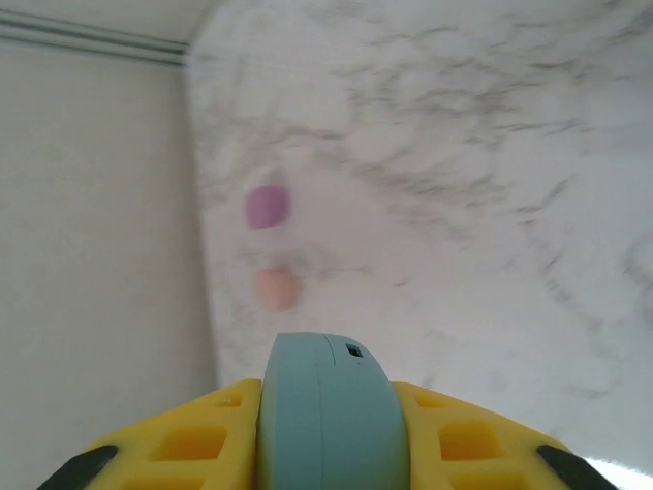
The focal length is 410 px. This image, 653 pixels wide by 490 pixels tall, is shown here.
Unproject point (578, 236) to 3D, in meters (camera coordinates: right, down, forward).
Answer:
(0.118, -0.004, 0.190)

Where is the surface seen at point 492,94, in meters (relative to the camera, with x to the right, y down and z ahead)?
(0.090, -0.081, 0.220)

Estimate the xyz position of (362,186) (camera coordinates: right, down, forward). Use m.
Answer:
(0.028, -0.045, 0.318)

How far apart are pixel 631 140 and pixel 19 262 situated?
27.50 inches

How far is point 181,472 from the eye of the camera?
57mm

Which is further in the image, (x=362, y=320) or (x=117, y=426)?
(x=117, y=426)

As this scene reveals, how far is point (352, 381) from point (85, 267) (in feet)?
2.17

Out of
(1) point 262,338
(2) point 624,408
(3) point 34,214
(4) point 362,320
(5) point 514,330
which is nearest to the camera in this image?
(2) point 624,408

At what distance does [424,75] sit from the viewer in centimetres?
25.7

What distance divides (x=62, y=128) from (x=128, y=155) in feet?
0.32

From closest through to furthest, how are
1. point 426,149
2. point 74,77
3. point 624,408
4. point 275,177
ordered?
point 624,408 < point 426,149 < point 275,177 < point 74,77

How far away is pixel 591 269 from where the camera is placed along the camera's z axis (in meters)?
0.19

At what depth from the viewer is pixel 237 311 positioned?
22.42 inches

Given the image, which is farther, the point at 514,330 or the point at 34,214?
the point at 34,214

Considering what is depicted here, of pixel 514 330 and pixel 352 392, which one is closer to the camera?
pixel 352 392

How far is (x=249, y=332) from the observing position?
1.760 feet

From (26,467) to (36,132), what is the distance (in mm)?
478

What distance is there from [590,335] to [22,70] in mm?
756

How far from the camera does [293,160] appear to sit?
15.78 inches

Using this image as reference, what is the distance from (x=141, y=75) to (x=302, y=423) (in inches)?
29.91

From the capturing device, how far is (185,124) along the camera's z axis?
2.376ft

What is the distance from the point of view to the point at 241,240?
0.53 m

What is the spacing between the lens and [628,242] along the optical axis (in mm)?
173
